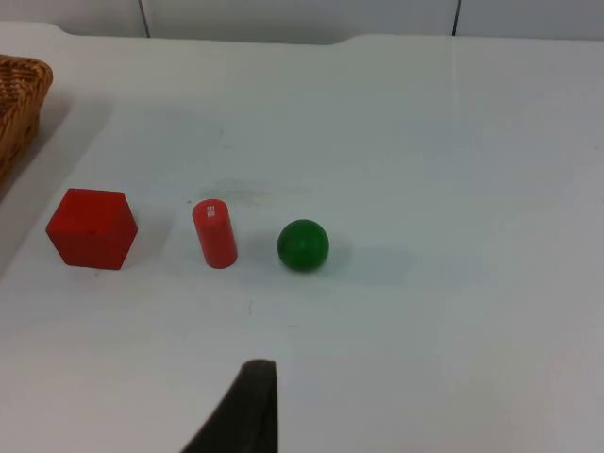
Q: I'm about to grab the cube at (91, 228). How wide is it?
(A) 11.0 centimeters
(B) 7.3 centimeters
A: B
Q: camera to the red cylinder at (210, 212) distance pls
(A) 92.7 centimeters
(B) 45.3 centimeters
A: B
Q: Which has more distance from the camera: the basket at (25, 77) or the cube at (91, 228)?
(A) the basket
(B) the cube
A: A
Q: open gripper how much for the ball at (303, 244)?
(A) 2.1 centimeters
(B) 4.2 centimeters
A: B
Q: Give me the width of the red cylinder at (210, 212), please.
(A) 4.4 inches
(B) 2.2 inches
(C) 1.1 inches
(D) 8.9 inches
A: C
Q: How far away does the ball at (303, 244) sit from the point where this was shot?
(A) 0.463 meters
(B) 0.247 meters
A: A
